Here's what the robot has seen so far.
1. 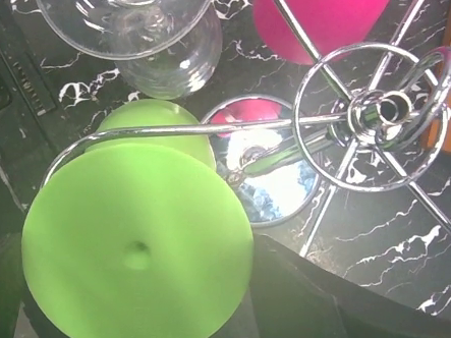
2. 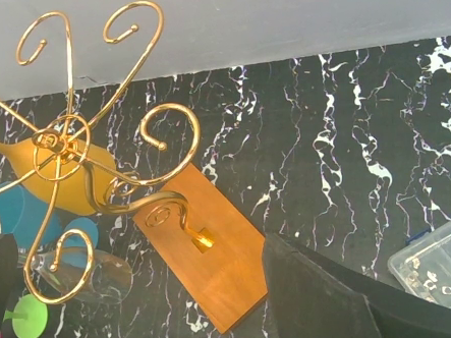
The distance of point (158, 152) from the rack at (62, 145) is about 36.7 centimeters.
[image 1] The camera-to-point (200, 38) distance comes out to 25.4 centimeters.
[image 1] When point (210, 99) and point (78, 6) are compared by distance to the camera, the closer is point (78, 6).
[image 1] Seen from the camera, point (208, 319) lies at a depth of 14.4 centimeters.
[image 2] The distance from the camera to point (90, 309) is 63.1 centimeters.
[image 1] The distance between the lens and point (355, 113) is 16.9 centimeters.
